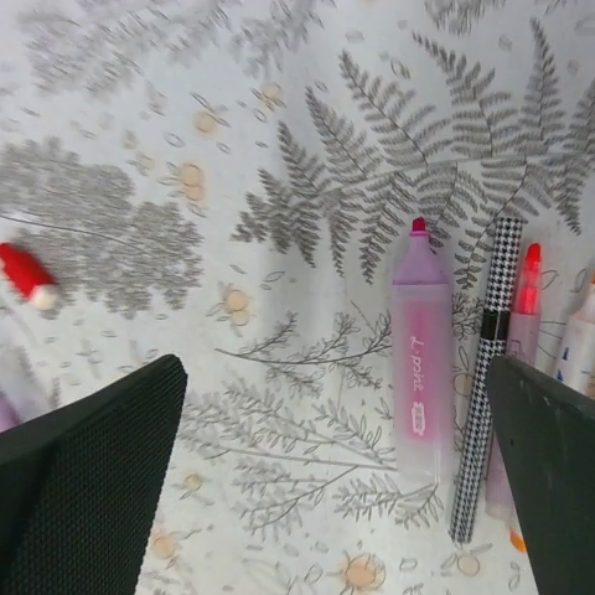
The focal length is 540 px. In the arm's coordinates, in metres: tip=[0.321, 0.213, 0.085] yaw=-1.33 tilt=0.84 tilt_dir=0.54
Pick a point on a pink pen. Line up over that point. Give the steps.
Pink pen: at (420, 312)
Spot straight below the gripper: (391, 336)
Offset right in the image ~ 0.012 m
Offset up in the image ~ 0.010 m
Image right, in the arm's axes = (cos(yaw), sin(yaw)) = (cos(-1.33), sin(-1.33)) = (0.238, -0.971)
Image up, in the arm's axes = (-sin(yaw), cos(yaw)) = (0.971, 0.238)
Move = offset right * image right + offset up * image up = 0.012 * (0.238, -0.971) + 0.010 * (0.971, 0.238) = (0.013, -0.009) m
Target = tip + move = (0.321, 0.213) + (0.013, -0.009) = (0.334, 0.204) m
Distance to move = sqrt(0.013**2 + (-0.009)**2) = 0.016 m
Lined up to begin with (within 0.02 m)? 0.016 < 0.02, so yes
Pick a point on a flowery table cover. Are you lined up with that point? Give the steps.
Flowery table cover: at (208, 145)
Spot straight below the gripper: (391, 336)
Offset right in the image ~ -0.084 m
Offset up in the image ~ 0.081 m
Image right, in the arm's axes = (cos(yaw), sin(yaw)) = (cos(-1.33), sin(-1.33)) = (0.238, -0.971)
Image up, in the arm's axes = (-sin(yaw), cos(yaw)) = (0.971, 0.238)
Move = offset right * image right + offset up * image up = -0.084 * (0.238, -0.971) + 0.081 * (0.971, 0.238) = (0.059, 0.101) m
Target = tip + move = (0.321, 0.213) + (0.059, 0.101) = (0.380, 0.314) m
Distance to move = sqrt(0.059**2 + 0.101**2) = 0.117 m
Lined up (within 0.02 m)? 0.117 >= 0.02, so no
